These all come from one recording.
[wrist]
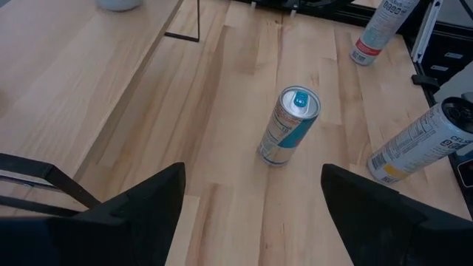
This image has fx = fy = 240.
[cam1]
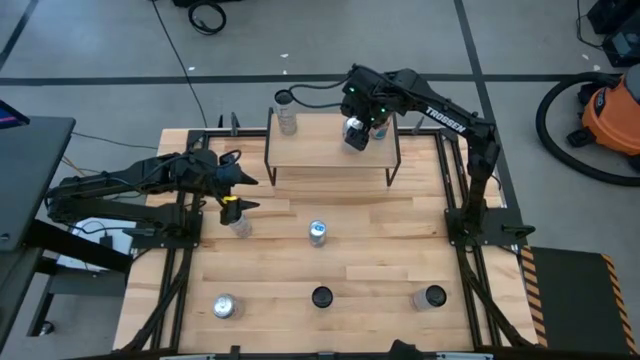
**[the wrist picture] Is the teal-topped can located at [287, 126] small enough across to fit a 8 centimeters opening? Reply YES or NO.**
YES

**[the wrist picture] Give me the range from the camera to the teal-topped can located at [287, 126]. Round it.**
Approximately 29 centimeters

